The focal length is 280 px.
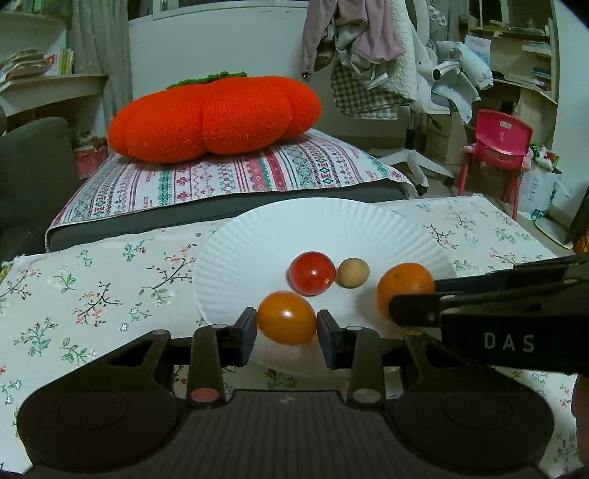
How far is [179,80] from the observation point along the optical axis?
138.3cm

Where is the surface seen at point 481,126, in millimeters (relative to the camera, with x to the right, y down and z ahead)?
(863, -557, 893)

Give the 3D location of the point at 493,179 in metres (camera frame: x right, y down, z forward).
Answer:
(1.197, -0.423, 1.222)

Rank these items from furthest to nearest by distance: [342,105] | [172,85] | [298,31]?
[298,31] → [342,105] → [172,85]

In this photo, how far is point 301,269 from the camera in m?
0.220

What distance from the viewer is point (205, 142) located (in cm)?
32.5

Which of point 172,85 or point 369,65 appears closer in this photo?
point 172,85

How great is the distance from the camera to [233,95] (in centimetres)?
31.1

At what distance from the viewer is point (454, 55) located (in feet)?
2.603

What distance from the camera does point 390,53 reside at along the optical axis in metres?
0.722

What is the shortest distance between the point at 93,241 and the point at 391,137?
199.3 cm

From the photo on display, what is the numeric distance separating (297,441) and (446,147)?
2.092 metres

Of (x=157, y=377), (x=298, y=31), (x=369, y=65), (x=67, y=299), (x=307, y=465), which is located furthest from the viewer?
(x=298, y=31)

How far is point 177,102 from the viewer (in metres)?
0.304

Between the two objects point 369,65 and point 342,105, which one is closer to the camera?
point 369,65

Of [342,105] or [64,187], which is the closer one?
[64,187]

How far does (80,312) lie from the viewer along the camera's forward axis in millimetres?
201

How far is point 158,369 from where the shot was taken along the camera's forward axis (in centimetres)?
7.1

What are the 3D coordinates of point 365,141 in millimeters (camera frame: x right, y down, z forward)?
(567, -795, 1806)

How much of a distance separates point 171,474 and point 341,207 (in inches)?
11.04

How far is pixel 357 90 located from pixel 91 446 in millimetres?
1260

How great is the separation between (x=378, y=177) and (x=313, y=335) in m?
0.296

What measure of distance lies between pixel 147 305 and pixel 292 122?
0.974 feet
